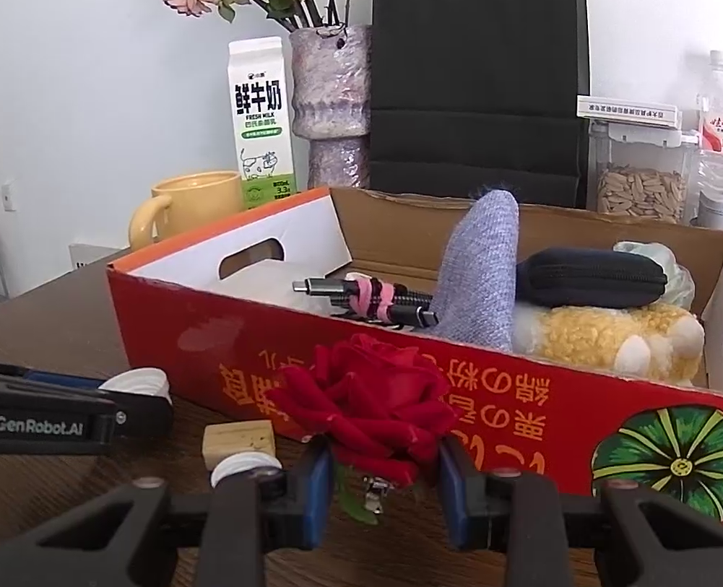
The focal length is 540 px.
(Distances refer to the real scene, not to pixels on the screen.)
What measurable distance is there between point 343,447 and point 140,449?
0.519 feet

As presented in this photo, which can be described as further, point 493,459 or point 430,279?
point 430,279

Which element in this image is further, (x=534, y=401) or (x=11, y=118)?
(x=11, y=118)

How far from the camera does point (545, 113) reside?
525 mm

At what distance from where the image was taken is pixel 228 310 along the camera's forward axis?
0.225 m

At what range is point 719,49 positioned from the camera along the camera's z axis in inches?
19.11

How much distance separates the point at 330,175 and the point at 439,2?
265 millimetres

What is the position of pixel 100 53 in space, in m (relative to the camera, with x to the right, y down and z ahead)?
(-0.576, -0.532, 0.995)

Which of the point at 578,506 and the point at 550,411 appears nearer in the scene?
the point at 578,506

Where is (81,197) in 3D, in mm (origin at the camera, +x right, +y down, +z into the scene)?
(-691, -243, 1184)

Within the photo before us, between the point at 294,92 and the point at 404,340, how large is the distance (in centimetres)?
56.9

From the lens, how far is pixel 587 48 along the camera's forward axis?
0.528 m

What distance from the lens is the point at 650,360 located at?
0.198 metres

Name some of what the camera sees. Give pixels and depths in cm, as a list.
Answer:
- seed jar (641,190): 49.4 cm
- red fabric rose (367,407): 13.0 cm

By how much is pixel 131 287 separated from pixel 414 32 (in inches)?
18.48

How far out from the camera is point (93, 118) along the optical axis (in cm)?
106.8

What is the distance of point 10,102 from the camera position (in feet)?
4.100

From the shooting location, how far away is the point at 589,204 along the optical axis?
0.560 m
